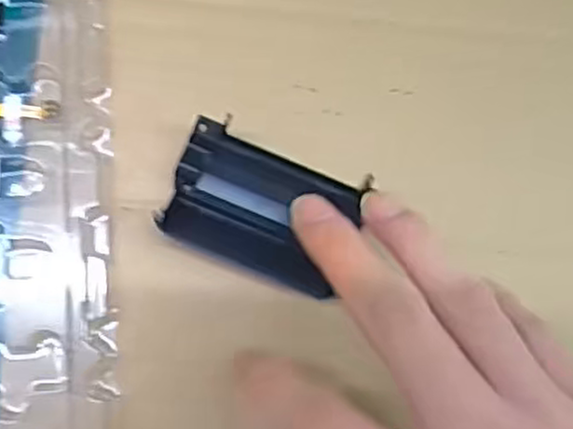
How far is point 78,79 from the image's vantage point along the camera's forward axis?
25.8cm

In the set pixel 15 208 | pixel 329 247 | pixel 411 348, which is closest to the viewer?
pixel 411 348

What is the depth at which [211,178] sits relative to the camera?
0.27m

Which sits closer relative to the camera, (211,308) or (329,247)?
(329,247)

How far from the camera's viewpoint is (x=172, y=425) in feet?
0.86

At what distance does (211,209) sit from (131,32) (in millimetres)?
78

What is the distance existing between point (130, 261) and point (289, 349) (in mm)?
67

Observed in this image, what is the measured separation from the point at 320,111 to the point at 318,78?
1.5 centimetres

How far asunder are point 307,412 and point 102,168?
122 mm

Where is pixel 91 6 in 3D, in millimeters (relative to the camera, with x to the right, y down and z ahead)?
(-75, -80, 274)

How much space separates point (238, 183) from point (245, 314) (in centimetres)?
4.8

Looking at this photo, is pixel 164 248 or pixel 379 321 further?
pixel 164 248

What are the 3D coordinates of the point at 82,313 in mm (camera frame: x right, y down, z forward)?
(-70, 34, 246)

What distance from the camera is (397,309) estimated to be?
20.7 cm

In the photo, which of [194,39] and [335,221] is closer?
[335,221]

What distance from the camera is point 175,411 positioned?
0.862ft

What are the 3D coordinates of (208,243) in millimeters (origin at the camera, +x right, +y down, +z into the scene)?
(-29, 11, 268)

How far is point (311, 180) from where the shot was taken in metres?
0.26

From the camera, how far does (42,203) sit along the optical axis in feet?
0.86

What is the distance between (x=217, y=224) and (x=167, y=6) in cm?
9.2

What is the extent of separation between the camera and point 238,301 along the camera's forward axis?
26.7 cm

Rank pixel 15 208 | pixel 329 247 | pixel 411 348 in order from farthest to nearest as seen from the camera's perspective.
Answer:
pixel 15 208, pixel 329 247, pixel 411 348

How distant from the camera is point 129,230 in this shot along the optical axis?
0.27m
